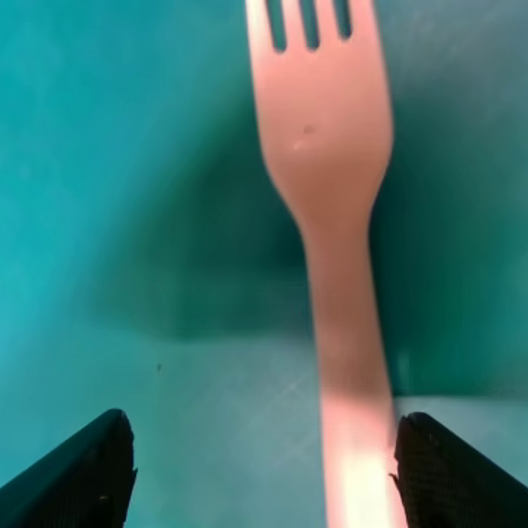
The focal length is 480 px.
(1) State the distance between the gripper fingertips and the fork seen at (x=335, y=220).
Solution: 1.8 inches
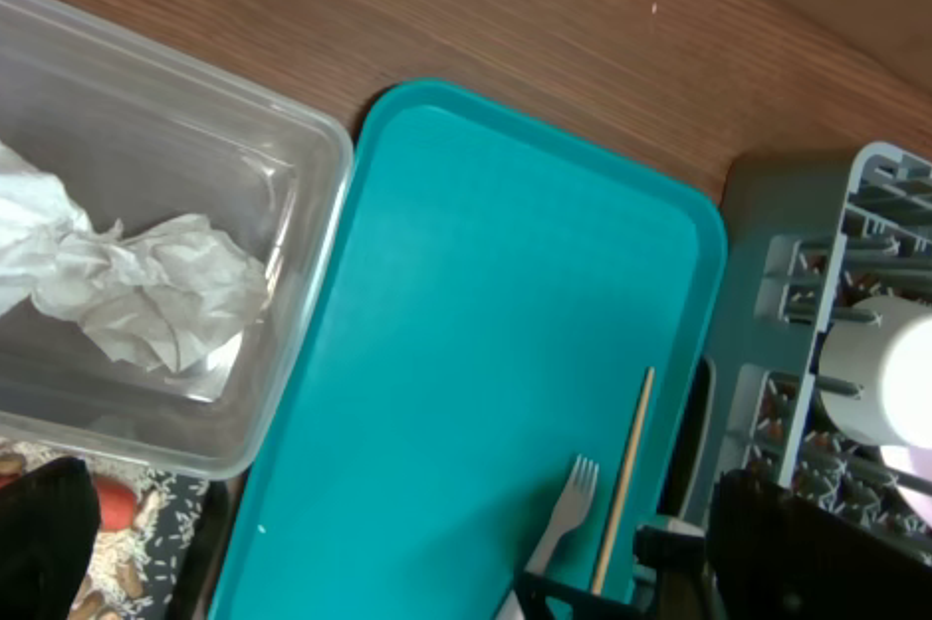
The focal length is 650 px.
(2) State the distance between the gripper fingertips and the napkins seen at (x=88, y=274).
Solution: 11.4 inches
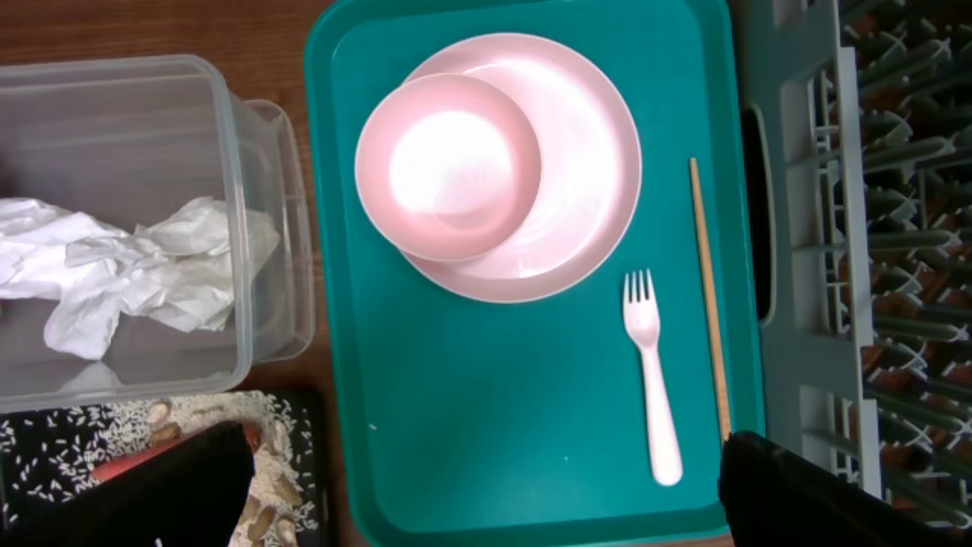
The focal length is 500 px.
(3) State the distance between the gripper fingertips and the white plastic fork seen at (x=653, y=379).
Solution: 11.3 inches
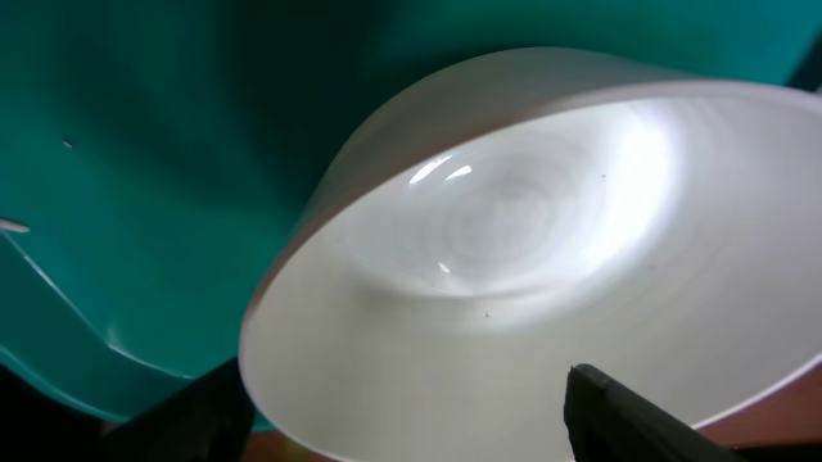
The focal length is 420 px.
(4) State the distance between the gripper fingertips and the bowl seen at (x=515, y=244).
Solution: 1.8 inches
